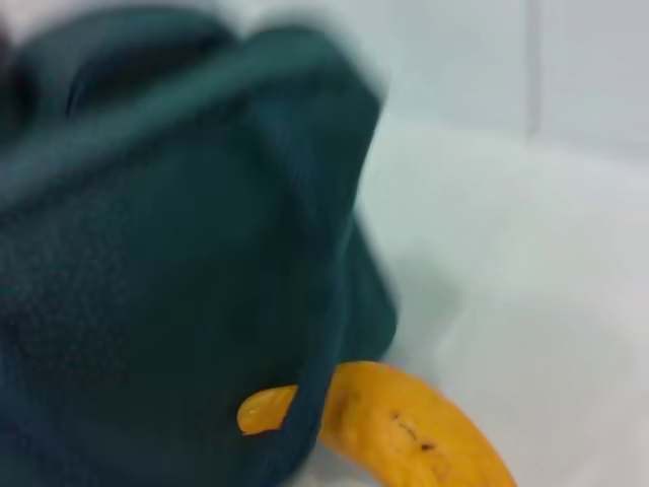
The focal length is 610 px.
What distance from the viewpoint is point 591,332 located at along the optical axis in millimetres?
343

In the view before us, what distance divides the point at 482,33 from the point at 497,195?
0.118 metres

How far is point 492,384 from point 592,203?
0.178 metres

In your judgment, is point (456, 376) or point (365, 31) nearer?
point (456, 376)

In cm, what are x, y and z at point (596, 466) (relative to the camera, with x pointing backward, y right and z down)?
(-28.1, 12.0, 10.0)

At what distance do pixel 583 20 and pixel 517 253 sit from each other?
15.3cm

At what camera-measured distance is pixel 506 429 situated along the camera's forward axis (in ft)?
0.992

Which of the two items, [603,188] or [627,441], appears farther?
[603,188]

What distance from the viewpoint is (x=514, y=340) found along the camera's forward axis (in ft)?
1.155

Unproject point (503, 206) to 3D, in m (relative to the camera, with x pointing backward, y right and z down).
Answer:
(-0.457, 0.128, -0.029)

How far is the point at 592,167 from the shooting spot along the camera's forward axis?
447 millimetres

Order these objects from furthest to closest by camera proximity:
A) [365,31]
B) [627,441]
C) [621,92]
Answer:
1. [365,31]
2. [621,92]
3. [627,441]

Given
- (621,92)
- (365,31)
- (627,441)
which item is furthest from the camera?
(365,31)

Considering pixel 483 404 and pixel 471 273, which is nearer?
pixel 483 404

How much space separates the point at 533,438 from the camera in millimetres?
297

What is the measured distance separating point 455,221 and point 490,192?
42 mm

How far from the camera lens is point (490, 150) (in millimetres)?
501

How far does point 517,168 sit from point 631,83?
11.1 cm

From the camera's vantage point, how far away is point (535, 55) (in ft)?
1.405

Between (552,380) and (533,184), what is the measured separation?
0.191 m

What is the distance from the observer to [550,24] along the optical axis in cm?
40.9

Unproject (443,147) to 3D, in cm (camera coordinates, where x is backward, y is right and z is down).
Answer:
(-53.7, 9.8, -8.6)

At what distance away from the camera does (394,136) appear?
1.915 feet
